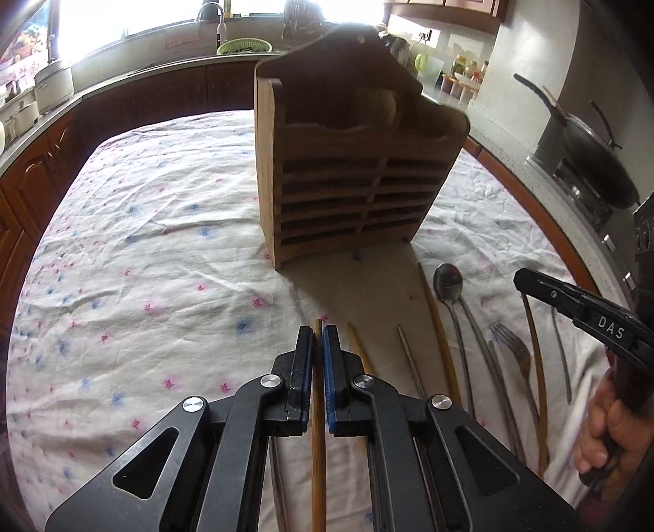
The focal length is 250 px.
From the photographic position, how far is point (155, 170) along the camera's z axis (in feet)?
0.88

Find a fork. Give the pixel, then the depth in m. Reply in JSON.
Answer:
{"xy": [511, 344], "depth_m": 0.179}

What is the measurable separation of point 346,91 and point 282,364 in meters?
0.18

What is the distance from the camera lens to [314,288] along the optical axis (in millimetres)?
193

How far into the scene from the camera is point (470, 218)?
0.940ft

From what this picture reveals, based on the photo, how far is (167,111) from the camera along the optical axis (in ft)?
3.03

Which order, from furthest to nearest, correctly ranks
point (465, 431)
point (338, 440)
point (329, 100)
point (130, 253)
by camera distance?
point (130, 253)
point (329, 100)
point (338, 440)
point (465, 431)

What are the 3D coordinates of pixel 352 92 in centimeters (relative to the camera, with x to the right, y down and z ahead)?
(2.8, -12.9, 15.1)

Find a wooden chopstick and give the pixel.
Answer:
(318, 450)

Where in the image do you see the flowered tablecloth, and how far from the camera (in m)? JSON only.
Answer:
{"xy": [143, 246], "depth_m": 0.194}

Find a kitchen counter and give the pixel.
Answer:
(117, 80)

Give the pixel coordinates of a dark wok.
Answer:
(593,160)

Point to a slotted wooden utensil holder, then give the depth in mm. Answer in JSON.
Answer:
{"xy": [352, 176], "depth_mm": 150}

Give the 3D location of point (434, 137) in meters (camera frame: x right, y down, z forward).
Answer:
(0.083, -0.091, 0.144)

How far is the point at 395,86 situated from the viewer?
157mm

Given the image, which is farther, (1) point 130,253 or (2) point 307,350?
(1) point 130,253

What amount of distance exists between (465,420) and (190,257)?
0.21 meters

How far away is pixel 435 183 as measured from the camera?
182 millimetres

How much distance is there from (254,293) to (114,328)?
11.9 cm

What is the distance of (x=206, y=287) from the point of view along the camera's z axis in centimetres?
18.0

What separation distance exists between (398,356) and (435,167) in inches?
5.66

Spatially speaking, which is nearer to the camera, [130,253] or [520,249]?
[130,253]

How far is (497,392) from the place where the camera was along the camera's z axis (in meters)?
0.15
